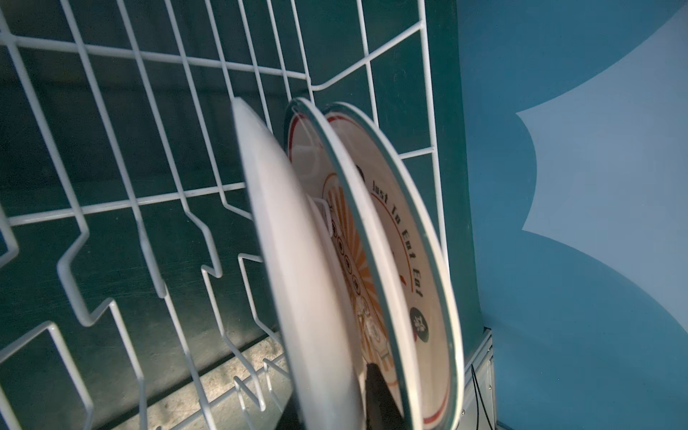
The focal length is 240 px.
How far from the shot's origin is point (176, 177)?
0.555ft

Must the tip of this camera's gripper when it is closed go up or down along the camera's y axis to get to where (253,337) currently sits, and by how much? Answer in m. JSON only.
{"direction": "down", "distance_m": 0.033}

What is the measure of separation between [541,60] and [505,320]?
19.59 inches

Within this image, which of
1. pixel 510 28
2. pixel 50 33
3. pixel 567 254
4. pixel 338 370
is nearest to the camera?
pixel 338 370

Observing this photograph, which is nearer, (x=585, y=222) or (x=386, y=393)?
(x=386, y=393)

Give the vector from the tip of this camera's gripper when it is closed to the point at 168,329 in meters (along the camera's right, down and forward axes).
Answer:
(-0.125, 0.012, 0.082)

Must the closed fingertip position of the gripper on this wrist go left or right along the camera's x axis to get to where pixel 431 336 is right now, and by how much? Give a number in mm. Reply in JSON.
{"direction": "right", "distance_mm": 38}

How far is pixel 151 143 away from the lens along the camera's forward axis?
0.521ft

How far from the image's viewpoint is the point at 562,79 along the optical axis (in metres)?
0.397

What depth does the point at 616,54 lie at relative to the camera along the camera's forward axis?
0.354 metres

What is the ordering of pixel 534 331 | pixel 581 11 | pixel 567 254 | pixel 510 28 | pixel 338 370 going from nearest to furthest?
pixel 338 370 → pixel 581 11 → pixel 510 28 → pixel 567 254 → pixel 534 331

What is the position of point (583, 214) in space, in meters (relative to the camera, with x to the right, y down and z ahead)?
(0.434, -0.038, 0.427)

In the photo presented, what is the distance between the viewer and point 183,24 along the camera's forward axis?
162 mm

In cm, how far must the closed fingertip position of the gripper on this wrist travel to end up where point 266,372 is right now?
15.7

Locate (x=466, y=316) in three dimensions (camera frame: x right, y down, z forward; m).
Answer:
(0.270, 0.158, 0.510)

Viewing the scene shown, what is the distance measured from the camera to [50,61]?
130 millimetres

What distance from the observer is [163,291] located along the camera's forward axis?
173 mm

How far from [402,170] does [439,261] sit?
0.037 m

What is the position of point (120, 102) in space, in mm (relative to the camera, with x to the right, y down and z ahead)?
(-134, -77, 147)

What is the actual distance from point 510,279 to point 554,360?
18.7 centimetres

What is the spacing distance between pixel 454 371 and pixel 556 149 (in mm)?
515

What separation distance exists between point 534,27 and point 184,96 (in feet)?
1.783

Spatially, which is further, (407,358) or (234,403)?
(234,403)

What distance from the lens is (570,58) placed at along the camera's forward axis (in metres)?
0.385

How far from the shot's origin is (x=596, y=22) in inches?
14.09

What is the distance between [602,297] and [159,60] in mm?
696

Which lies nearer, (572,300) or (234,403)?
(234,403)
